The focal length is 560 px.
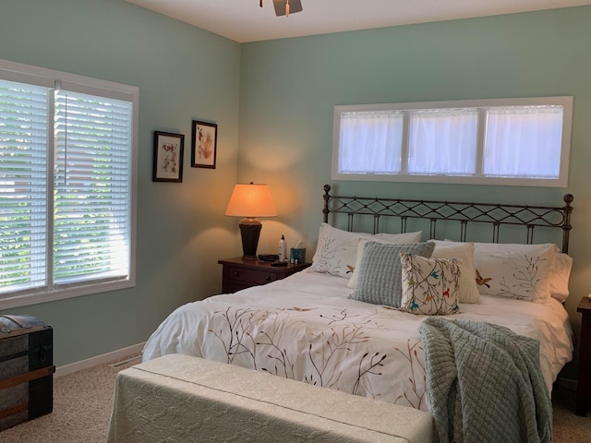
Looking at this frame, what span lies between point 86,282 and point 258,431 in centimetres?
230

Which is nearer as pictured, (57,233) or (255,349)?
(255,349)

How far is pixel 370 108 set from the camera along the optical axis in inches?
183

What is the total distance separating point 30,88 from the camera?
3.55 meters

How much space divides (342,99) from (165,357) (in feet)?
9.39

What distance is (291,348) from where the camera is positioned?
2686 mm

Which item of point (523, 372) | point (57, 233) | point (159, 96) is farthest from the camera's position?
point (159, 96)

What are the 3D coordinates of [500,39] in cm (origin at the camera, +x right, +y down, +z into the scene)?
(151, -134, 412)

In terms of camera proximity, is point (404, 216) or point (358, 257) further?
point (404, 216)

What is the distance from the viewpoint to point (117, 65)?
4.10 metres

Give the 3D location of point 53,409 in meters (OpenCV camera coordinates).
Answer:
(-1.44, 1.12, 3.32)

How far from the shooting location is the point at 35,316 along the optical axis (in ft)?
12.1

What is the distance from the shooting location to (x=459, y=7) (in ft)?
13.1

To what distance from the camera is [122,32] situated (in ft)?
13.5

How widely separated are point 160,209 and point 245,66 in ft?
5.49

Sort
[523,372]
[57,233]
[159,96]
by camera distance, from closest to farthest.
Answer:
[523,372] → [57,233] → [159,96]

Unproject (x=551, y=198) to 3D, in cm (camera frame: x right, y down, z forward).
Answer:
(184, -16, 400)

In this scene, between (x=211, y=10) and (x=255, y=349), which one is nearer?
(x=255, y=349)

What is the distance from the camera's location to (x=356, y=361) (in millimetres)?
2523

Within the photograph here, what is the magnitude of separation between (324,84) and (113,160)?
1.92 metres

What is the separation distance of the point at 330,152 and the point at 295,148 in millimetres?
363

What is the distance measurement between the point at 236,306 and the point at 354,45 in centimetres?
271

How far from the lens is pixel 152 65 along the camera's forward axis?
14.4 ft
